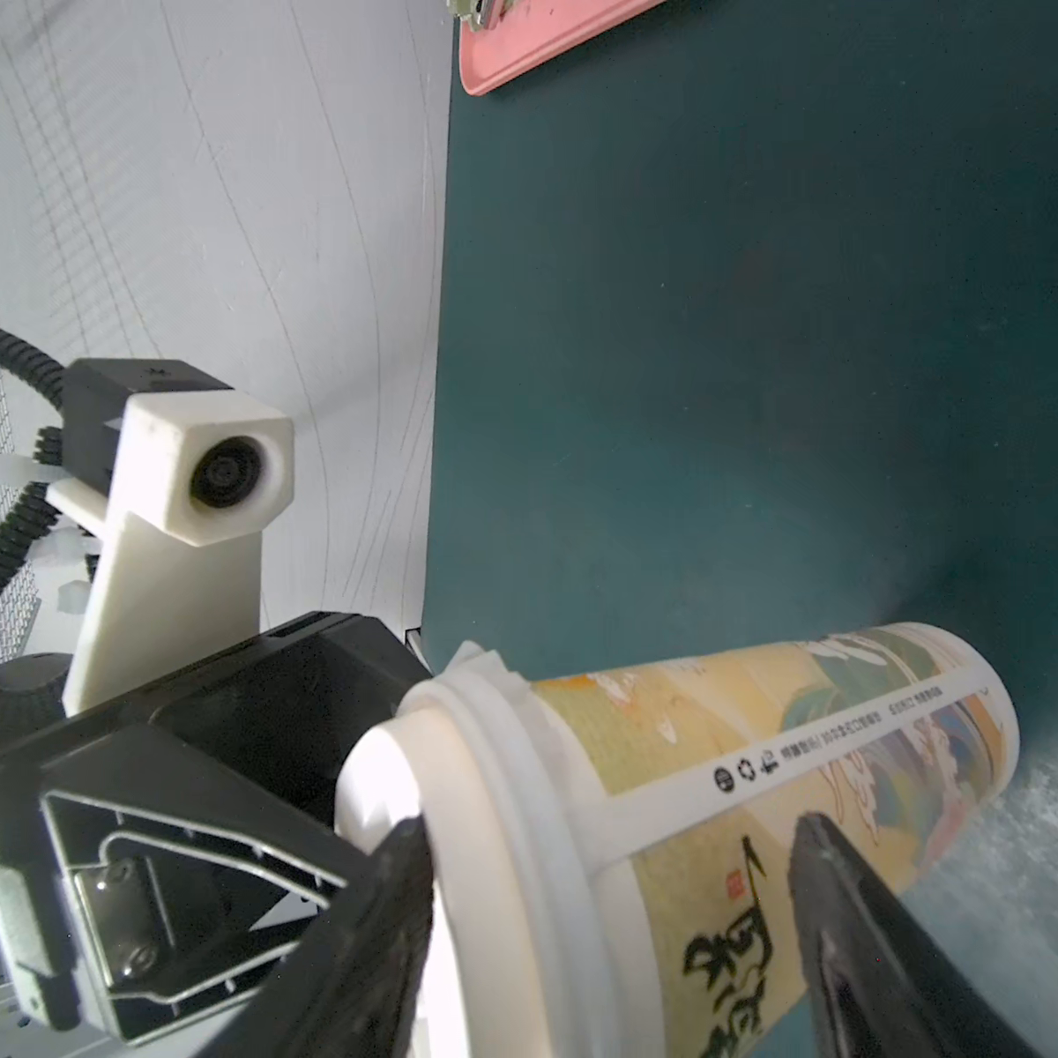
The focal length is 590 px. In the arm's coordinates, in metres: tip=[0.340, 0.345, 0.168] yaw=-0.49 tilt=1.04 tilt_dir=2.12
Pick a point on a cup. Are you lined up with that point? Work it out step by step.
Cup: pixel (611, 795)
Going straight down, the gripper lands at: (632, 847)
Offset right in the image ≈ -0.004 m
Offset up in the image ≈ 0.008 m
Image right, in the arm's axes = (cos(yaw), sin(yaw)) = (cos(-0.49), sin(-0.49)) = (0.882, -0.471)
Image up, in the arm's axes = (-sin(yaw), cos(yaw)) = (0.471, 0.882)
Move = offset right × image right + offset up × image up = -0.004 × (0.882, -0.471) + 0.008 × (0.471, 0.882) = (0.000, 0.009) m
Goal = tip + move = (0.340, 0.345) + (0.000, 0.009) = (0.340, 0.354) m
Distance to move = √(0.000² + 0.009²) = 0.009 m
Lined up (within 0.02 m)? 0.009 < 0.02, so yes
